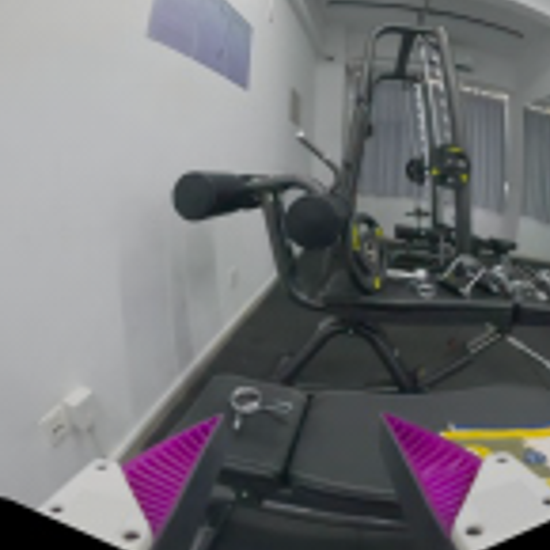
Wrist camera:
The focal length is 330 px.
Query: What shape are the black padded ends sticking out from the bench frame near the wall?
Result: Cylindrical
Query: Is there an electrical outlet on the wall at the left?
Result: Yes, there is
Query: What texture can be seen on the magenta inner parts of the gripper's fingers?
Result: They have a ribbed texture made of parallel ridges.
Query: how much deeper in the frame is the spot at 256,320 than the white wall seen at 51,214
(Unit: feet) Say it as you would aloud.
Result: five feet
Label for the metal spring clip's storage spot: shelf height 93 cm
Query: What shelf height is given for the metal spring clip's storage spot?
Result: 93 cm
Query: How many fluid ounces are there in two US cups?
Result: Two US cups equal 16 US fluid ounces.
